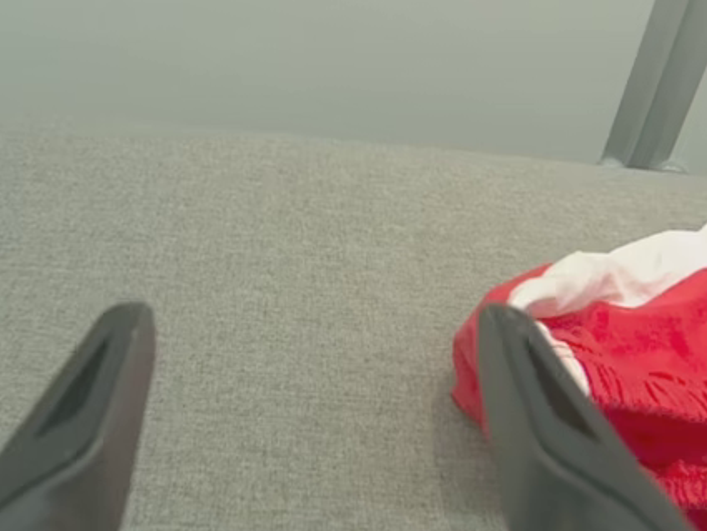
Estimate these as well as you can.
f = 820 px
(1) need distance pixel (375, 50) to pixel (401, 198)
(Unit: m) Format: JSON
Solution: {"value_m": 0.374}
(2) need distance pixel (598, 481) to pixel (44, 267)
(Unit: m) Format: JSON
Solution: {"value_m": 0.293}
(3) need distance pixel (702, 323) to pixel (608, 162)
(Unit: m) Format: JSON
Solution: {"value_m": 0.521}
